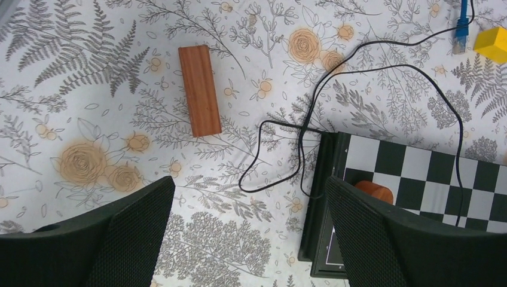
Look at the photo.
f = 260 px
Operator: Compute the real length of the wooden block seen at (x=199, y=91). Measure in m.
Robot: I'd guess 0.089 m.
Operator: Before I do anything, I need to know how wide the wooden block seen at (x=199, y=91) is. Measure in m.
Robot: My estimate is 0.030 m.
Operator: please estimate depth for the wooden block seen at (x=199, y=91)
Measure in m.
Robot: Roughly 0.257 m.
Operator: Calculate the distance from the yellow block seen at (x=492, y=44) to the wooden block seen at (x=199, y=91). Measure in m.
Robot: Somewhere around 0.370 m.
Operator: Between the blue plug seen at (x=460, y=27) and the chessboard seen at (x=412, y=173), how far is it? Measure in m.
Robot: 0.203 m
